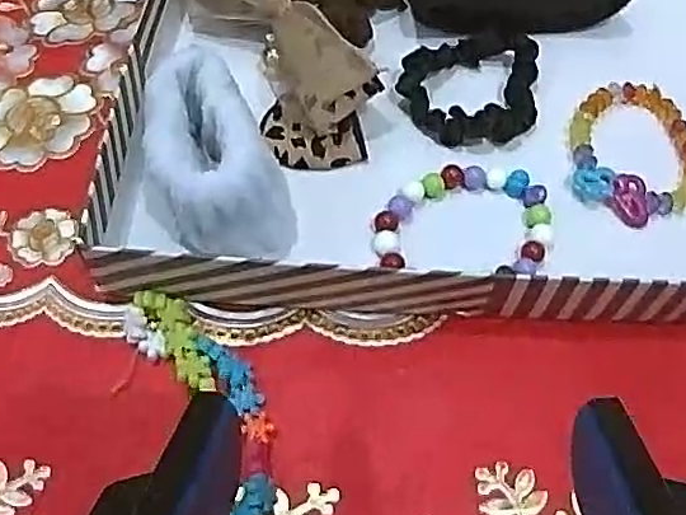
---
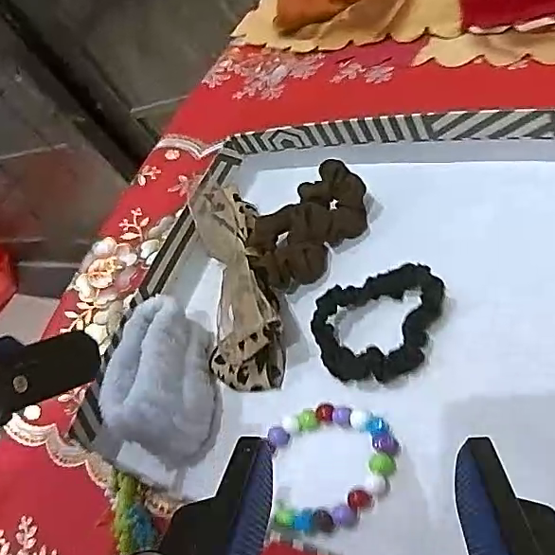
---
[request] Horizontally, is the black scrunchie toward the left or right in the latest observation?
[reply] right
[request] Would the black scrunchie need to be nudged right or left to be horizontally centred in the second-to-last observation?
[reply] left
